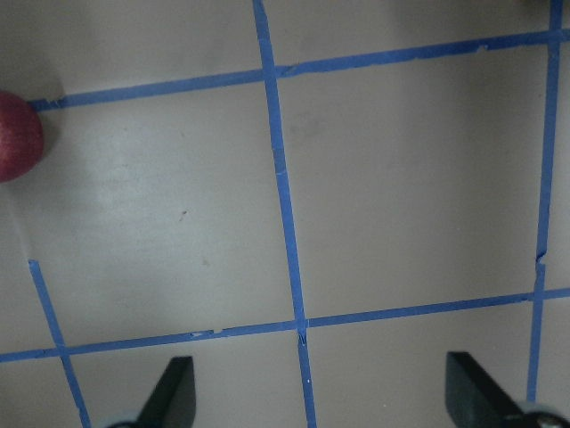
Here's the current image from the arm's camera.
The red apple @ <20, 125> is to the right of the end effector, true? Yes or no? No.
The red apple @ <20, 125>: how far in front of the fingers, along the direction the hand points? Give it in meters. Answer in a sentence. The approach-axis offset between the TCP and the red apple @ <20, 125> is 0.171 m.
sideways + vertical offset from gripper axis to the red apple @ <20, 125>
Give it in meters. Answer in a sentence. The in-plane displacement from the gripper axis to the red apple @ <20, 125> amounts to 0.218 m to the left and 0.108 m up.
